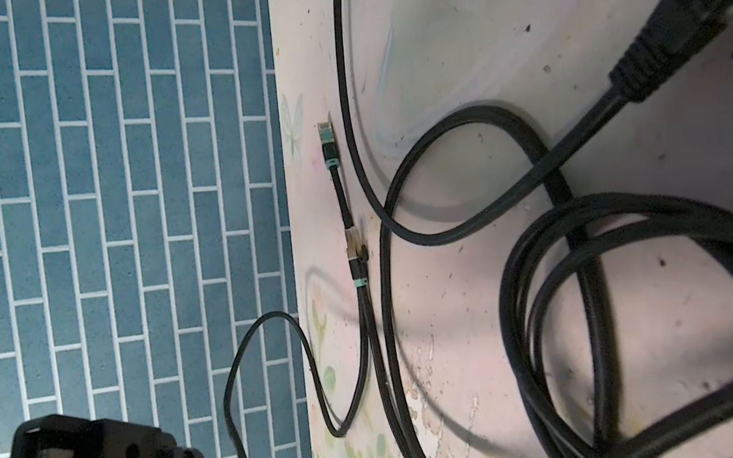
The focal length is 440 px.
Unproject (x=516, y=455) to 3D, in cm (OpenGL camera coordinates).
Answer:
(6.8, -9.8, -20.6)

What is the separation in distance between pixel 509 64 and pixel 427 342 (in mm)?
150

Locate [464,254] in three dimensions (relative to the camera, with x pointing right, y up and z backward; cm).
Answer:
(4.8, -1.4, -23.5)

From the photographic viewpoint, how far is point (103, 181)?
0.561 meters

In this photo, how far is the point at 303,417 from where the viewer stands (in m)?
0.651

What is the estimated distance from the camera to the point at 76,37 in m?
0.561

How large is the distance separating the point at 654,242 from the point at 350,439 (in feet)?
1.170

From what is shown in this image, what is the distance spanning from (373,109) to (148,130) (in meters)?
0.407

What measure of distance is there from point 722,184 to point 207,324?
0.587m

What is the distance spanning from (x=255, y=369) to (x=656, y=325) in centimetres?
56.8

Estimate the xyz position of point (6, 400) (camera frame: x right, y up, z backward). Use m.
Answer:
(-0.473, -0.210, -0.492)

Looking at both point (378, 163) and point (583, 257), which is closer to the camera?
point (583, 257)

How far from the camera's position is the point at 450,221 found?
0.246 m

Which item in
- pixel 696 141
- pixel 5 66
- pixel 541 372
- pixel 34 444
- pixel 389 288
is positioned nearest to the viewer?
pixel 34 444

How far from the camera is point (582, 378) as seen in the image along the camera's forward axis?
0.172 metres

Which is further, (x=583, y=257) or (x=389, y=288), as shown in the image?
(x=389, y=288)

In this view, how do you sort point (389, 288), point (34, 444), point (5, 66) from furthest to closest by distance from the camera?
point (5, 66), point (389, 288), point (34, 444)

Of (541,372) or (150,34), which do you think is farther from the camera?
(150,34)

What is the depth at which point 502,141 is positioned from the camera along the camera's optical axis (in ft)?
0.677

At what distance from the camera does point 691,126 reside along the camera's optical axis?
0.138 meters

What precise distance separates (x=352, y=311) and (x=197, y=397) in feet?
1.112

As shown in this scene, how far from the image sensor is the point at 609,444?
15.8 centimetres

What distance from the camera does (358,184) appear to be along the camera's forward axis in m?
0.361
